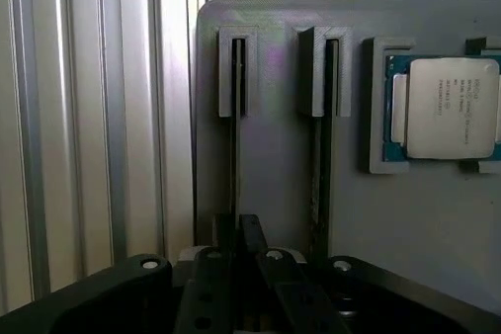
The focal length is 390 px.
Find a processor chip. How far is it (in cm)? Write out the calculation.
Location: (454, 91)
Opposite edges: (452, 57), (452, 158)
Size in the image = 158 - 57 = 101 px
Real size: about 4.2 cm
Distance = focal length * real size / size in the image = 390 * 4.2 / 101 = 16.2 cm
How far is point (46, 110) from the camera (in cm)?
18.1
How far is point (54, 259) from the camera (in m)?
0.186
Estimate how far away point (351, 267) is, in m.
0.102
